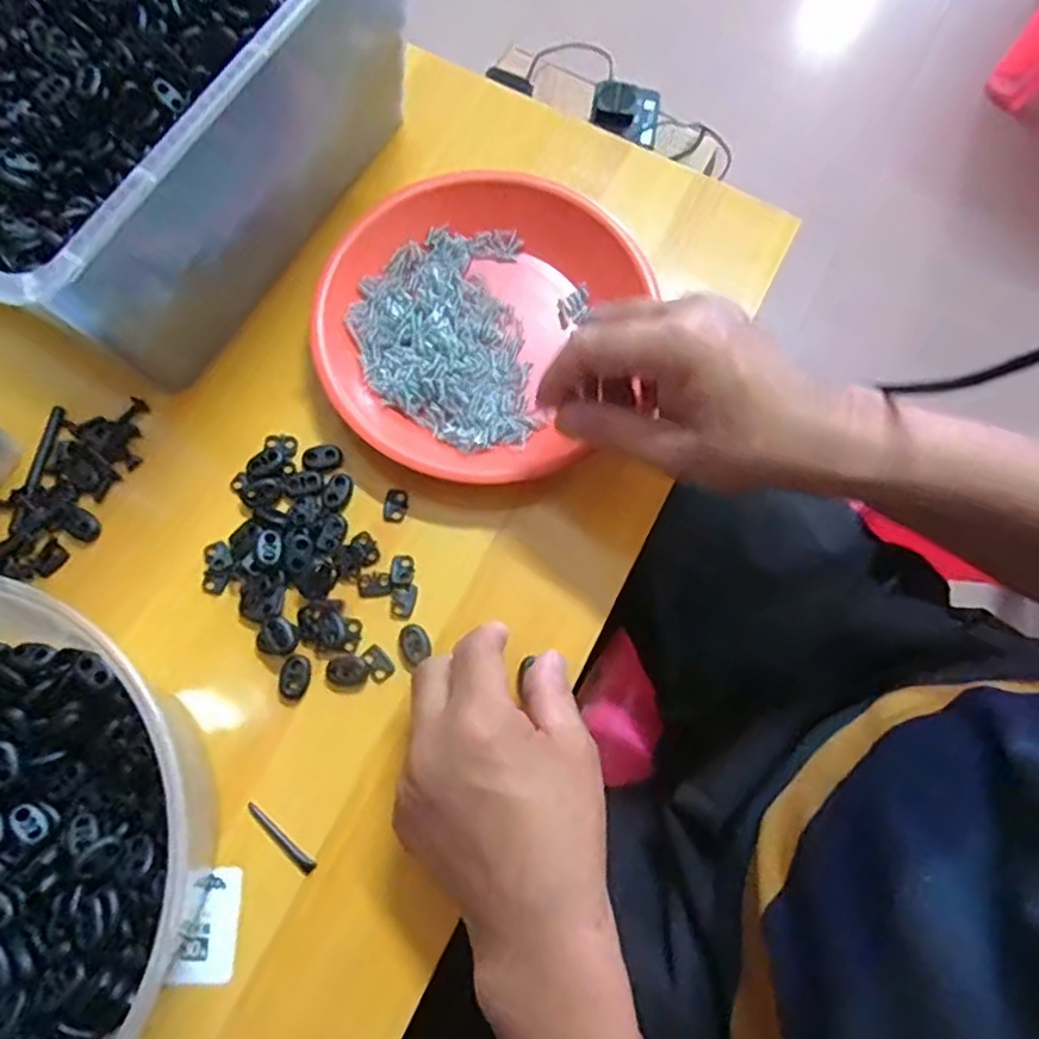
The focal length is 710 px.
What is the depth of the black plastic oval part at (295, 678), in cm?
36.5
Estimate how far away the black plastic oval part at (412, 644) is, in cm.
37.2
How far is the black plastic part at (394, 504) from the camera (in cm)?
39.4
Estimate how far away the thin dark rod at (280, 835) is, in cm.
34.6
